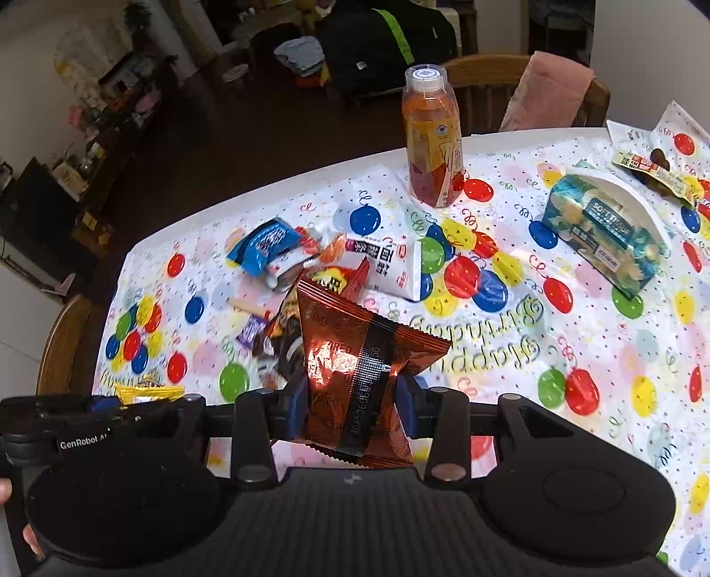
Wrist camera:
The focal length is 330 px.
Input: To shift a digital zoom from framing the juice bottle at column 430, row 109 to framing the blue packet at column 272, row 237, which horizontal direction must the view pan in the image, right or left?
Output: left
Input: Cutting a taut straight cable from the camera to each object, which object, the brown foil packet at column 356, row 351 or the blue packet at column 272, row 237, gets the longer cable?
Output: the blue packet
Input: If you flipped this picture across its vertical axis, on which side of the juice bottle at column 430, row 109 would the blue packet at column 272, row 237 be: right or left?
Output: right
